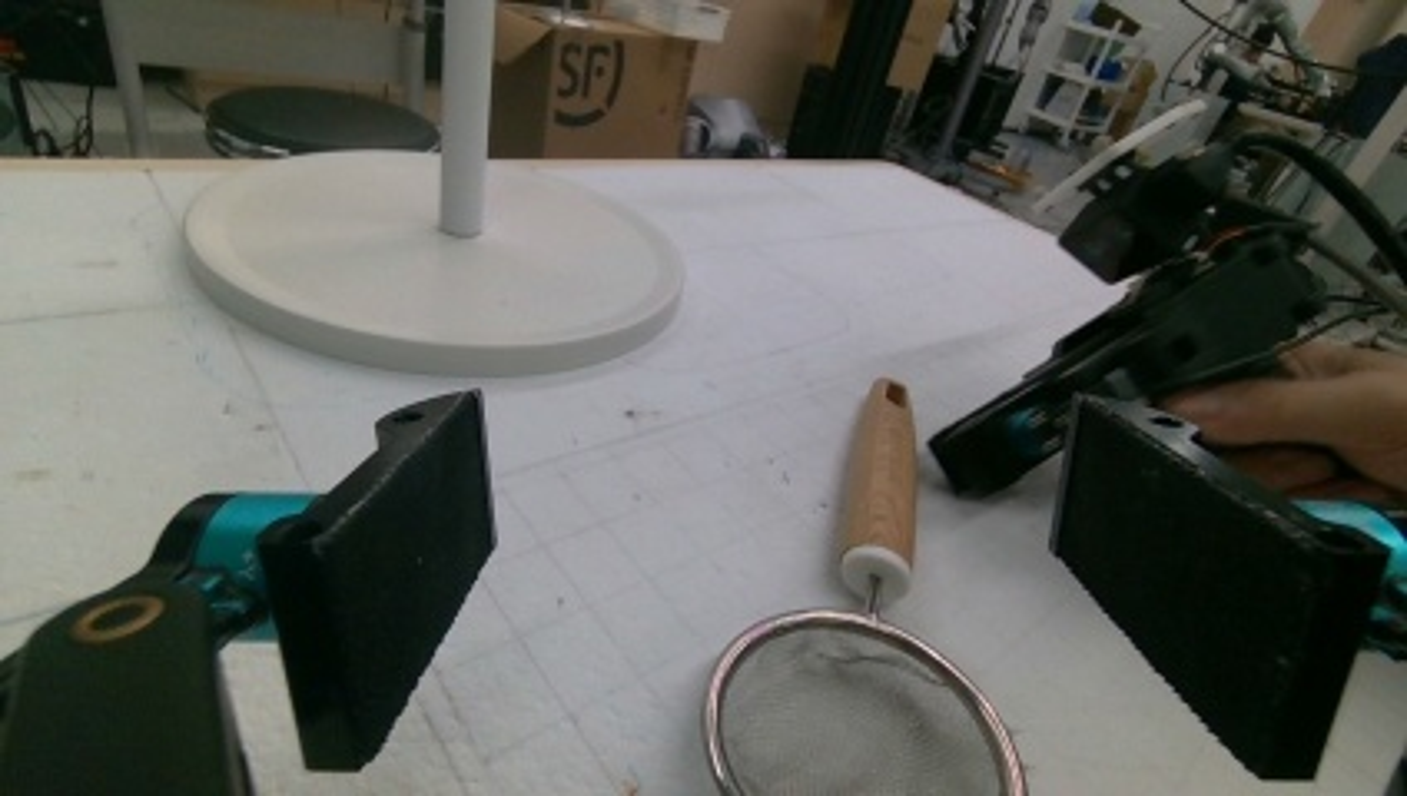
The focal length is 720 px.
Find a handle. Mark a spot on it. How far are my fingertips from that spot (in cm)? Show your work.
Where the fingertips would meet: pixel (765, 445), depth ≈ 11.4 cm
Handle: pixel (881, 479), depth ≈ 22.8 cm
Ahead = object depth − fingertip depth = 22.8 − 11.4 = 11.4 cm
Right of the fingertips ≈ 4.6 cm
Down from the fingertips ≈ 1.8 cm
Straight-line distance = √(ahead² + right² + down²) = √(11.4² + 4.6² + 1.8²) = 12.4 cm
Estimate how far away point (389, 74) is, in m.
1.747
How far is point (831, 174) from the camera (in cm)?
61.5
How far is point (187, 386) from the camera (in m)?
0.219
